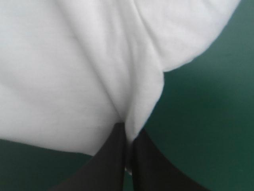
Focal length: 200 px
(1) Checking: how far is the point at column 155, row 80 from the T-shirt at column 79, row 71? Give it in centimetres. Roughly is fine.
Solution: About 4 cm.
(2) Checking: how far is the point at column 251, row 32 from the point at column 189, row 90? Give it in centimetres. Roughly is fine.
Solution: About 4 cm.
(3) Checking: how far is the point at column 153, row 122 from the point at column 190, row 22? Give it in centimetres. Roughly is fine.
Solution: About 6 cm.
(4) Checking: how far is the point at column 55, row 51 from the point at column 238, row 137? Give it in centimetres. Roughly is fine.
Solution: About 12 cm.
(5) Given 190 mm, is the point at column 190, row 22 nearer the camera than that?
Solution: yes
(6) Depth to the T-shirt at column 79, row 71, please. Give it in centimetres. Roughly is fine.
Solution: Close to 10 cm.
